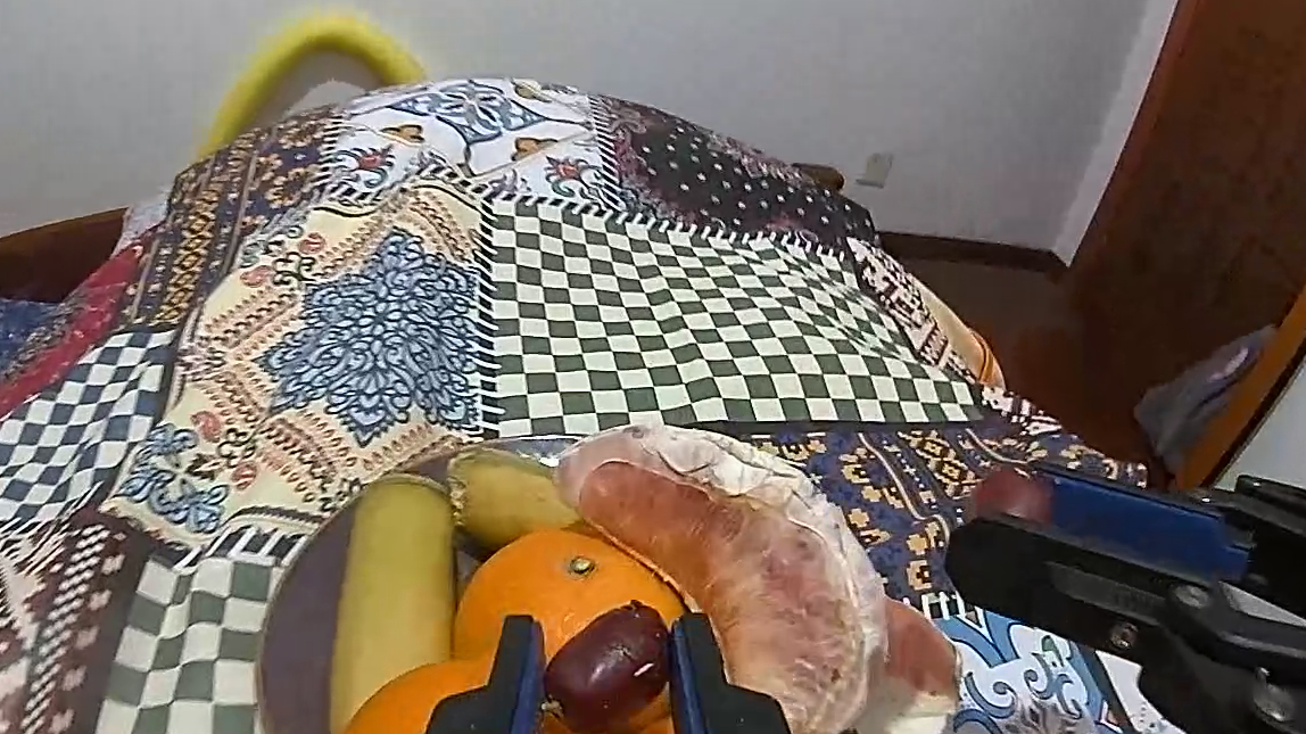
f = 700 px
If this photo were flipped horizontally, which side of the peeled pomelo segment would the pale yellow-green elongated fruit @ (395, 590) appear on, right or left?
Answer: Right
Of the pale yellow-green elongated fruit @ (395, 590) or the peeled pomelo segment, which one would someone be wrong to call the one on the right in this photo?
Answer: The pale yellow-green elongated fruit
